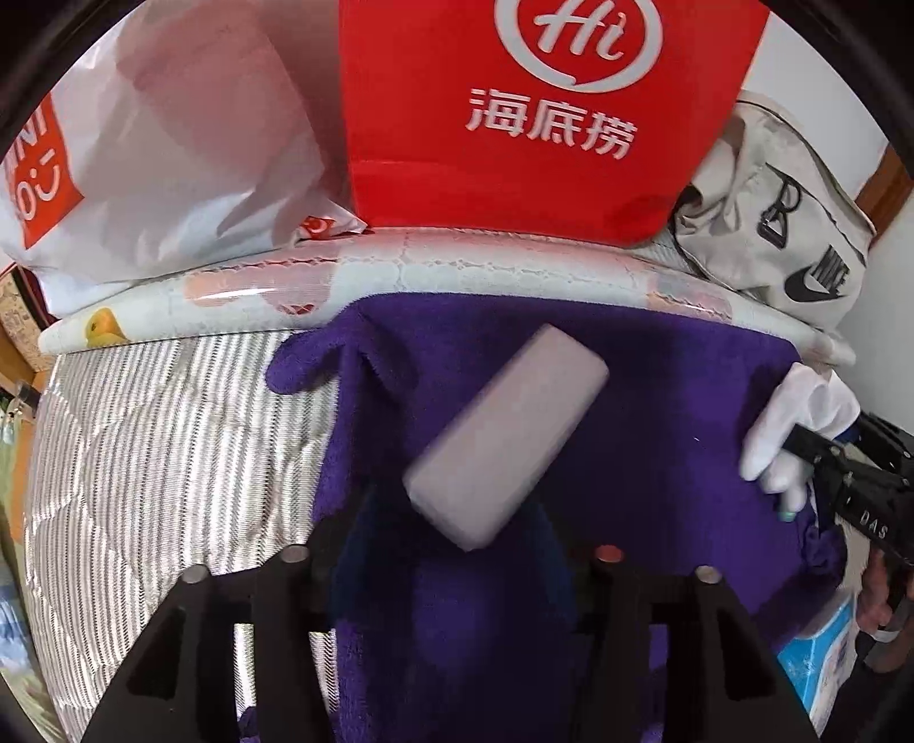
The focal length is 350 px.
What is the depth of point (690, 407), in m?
0.177
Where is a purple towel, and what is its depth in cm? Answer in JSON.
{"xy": [455, 646], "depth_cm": 11.8}
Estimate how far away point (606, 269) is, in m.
0.169
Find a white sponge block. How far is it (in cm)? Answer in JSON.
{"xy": [468, 483], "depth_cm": 9.9}
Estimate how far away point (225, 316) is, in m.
0.146
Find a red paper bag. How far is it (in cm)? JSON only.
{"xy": [544, 117], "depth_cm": 13.7}
